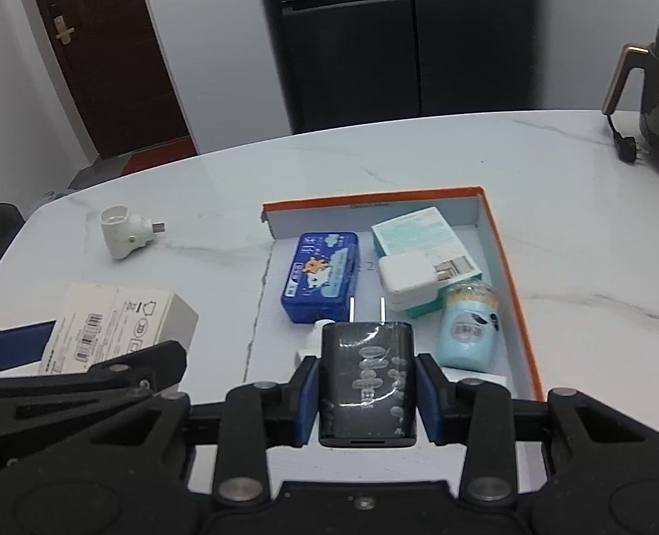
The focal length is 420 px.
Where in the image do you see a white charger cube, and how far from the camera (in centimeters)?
[405, 280], 32.3 centimeters

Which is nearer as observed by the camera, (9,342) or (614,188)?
(9,342)

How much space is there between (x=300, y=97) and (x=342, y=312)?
1152 mm

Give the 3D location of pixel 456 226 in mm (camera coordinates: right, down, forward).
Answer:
(133, -44, 433)

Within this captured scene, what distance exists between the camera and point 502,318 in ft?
1.10

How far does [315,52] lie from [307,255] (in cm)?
106.1

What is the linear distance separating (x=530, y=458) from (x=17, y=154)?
2368 mm

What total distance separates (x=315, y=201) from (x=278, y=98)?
1015 millimetres

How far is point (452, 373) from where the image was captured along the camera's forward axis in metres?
0.29

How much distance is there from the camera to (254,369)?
0.36 metres

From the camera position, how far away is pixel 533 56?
1.27 meters

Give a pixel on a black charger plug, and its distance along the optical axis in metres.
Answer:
[367, 371], 0.132 metres

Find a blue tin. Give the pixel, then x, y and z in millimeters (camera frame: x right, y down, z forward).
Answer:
[319,283], at (-9, 14, 371)

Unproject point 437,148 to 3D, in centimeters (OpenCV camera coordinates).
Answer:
(14.7, -16.3, 55.5)

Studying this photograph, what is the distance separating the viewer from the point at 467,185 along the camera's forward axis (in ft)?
1.61

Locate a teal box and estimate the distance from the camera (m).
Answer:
(419, 229), 0.397 m

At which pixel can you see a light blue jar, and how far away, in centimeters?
[468, 326], 29.9 centimeters

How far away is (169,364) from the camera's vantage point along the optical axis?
0.528 feet

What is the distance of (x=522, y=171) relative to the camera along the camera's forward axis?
1.611ft

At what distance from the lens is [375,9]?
1121 mm

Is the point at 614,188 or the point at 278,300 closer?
the point at 278,300

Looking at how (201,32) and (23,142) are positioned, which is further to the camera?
(23,142)
